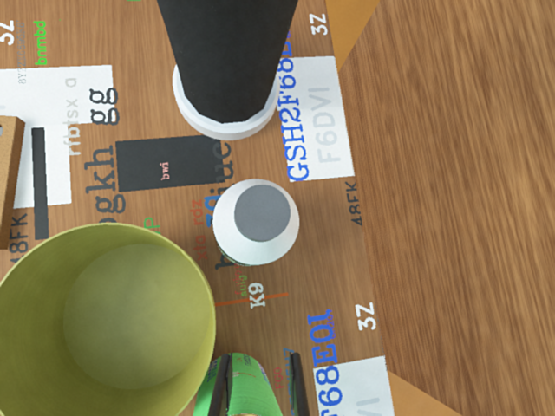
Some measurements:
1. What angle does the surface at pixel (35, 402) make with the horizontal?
About 88°.
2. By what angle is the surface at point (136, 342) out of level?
About 0°.
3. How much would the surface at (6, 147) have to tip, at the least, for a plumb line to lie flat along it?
About 89°.
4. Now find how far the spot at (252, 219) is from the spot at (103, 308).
About 0.160 m.
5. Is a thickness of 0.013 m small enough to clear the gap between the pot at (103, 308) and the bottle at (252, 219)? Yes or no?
Yes.
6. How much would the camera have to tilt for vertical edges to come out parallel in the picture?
About 77°.
